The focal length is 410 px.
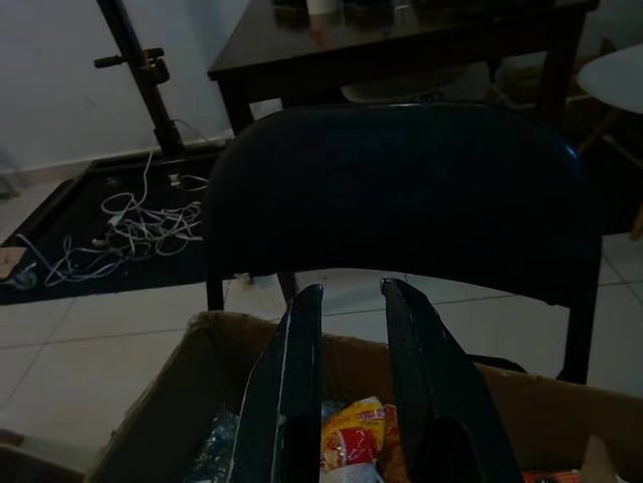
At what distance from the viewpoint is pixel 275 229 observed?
0.48m

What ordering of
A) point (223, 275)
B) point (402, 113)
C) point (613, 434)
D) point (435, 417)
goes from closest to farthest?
point (435, 417)
point (613, 434)
point (402, 113)
point (223, 275)

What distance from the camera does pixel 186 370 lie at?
0.43m

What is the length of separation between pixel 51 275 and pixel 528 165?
1.68m

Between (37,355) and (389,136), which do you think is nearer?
(389,136)

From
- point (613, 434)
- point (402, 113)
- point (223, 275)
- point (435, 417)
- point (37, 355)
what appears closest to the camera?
point (435, 417)

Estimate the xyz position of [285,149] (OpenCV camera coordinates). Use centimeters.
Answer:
(-3.8, -9.8, 45.0)

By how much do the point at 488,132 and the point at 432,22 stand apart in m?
0.51

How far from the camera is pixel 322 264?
482 mm

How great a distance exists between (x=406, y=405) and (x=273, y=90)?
80.4 centimetres

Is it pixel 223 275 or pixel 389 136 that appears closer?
pixel 389 136

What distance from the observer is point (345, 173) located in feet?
1.44

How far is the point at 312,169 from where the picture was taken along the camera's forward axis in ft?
1.47

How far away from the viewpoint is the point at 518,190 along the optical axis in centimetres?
39.5

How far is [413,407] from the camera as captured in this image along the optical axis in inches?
2.97

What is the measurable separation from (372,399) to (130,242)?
1.46 m

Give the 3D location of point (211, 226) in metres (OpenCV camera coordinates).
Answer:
(-0.130, -0.015, 0.494)

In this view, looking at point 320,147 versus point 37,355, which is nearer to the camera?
point 320,147

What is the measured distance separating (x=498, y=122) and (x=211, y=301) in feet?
1.27

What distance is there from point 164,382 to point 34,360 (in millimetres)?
1141

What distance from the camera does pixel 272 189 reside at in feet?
1.52

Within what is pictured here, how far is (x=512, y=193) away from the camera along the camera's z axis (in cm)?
39.7

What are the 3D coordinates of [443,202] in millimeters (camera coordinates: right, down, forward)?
(123, -37, 419)
